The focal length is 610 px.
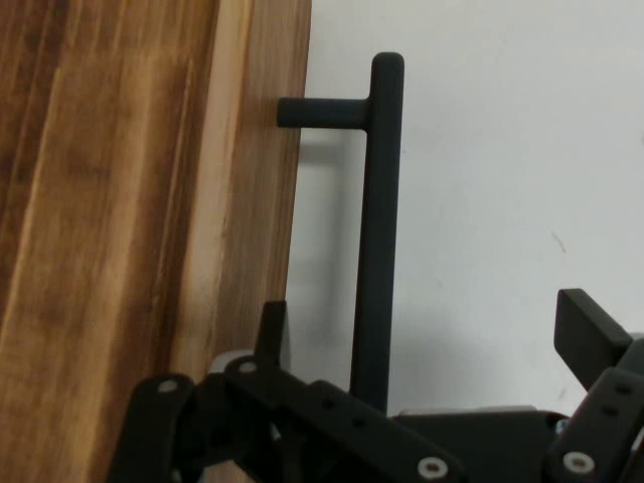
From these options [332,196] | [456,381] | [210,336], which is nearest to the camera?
[210,336]

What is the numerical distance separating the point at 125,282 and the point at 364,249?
97 mm

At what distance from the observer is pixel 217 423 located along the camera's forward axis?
0.424ft

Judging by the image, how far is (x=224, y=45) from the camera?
21.6 cm

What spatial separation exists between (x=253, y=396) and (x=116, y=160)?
108 mm

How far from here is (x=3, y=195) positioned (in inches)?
7.83

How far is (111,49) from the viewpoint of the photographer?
209 millimetres

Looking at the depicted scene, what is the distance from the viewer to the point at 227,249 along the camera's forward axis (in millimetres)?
207

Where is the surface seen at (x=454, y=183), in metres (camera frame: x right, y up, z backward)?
(0.068, 0.029, -0.314)

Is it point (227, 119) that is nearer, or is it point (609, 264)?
point (227, 119)

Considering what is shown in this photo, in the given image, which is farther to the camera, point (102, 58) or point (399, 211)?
point (399, 211)

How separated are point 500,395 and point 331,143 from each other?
0.154m

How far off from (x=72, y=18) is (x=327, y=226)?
0.507ft

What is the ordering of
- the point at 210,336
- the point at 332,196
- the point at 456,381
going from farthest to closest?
the point at 332,196
the point at 456,381
the point at 210,336

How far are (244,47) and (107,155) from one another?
64 millimetres

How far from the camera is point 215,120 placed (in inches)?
8.30

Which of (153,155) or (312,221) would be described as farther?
(312,221)

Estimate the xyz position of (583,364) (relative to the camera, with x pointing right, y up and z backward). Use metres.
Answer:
(0.070, -0.034, -0.166)

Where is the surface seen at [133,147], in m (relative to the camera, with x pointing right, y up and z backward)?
(-0.061, 0.030, -0.198)

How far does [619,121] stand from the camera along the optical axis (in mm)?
310

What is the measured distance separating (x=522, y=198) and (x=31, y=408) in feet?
0.772

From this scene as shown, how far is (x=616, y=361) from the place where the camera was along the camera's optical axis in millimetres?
147

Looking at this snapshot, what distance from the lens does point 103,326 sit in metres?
0.183
